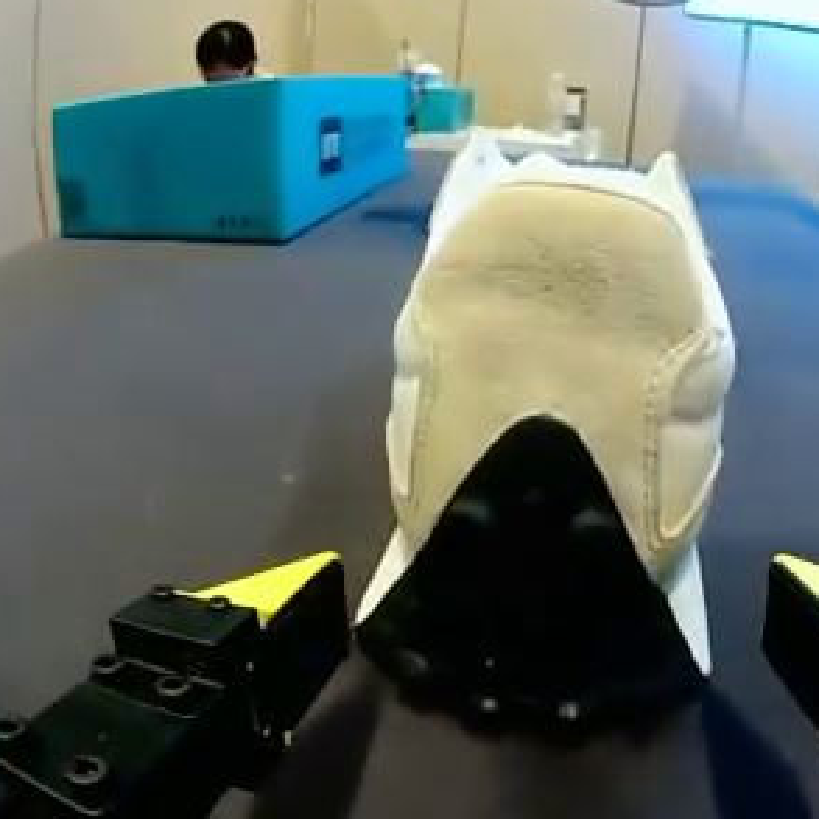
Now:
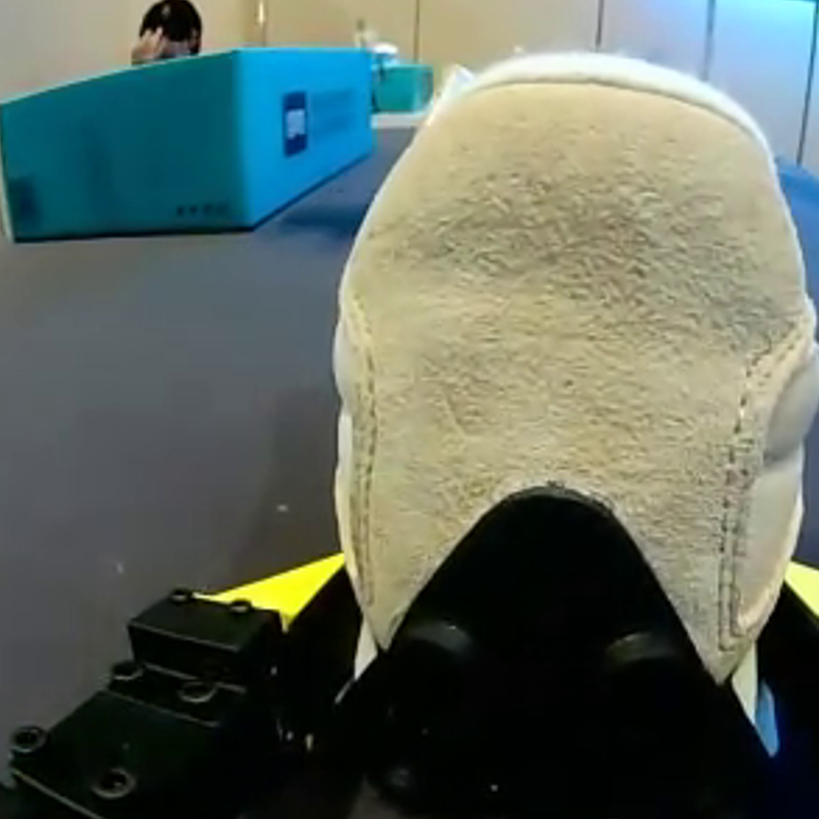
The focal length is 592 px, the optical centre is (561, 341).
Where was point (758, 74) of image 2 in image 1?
[793, 112]
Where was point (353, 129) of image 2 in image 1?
[387, 152]
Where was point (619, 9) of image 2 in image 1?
[658, 41]
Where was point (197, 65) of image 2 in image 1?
[243, 89]
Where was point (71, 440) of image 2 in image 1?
[114, 416]
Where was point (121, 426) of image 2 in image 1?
[160, 408]
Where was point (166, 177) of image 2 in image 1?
[209, 189]
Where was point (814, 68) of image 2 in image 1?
out of view
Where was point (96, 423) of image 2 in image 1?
[137, 404]
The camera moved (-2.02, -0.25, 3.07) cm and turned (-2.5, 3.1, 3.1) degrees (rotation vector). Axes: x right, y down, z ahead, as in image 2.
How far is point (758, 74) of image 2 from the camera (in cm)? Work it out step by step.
In image 1: (793, 112)
Lens distortion: too large to triangulate
Estimated depth ~ 195.4 cm
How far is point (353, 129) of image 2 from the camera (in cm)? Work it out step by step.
In image 1: (387, 152)
Lens distortion: too large to triangulate
Estimated depth ~ 63.7 cm
